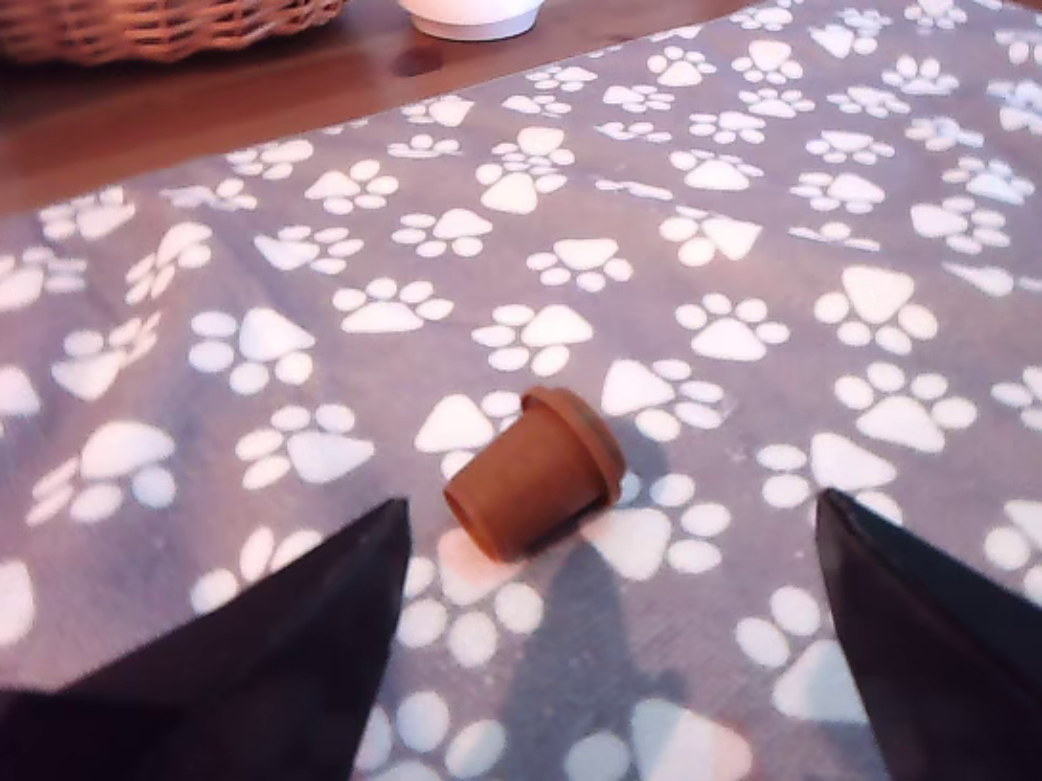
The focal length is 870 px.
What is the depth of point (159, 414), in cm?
21.5
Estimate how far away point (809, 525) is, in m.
0.194
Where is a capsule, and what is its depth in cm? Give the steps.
Pixel: (533, 475)
Opposite edges: (463, 528), (604, 422)
Apparent size = sqrt((604 - 463)**2 + (528 - 422)**2) = 176 px
Real size ~ 3.7 cm
Depth = focal length * real size / apparent size = 870 * 3.7 / 176 = 18.3 cm
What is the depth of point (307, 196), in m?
0.314
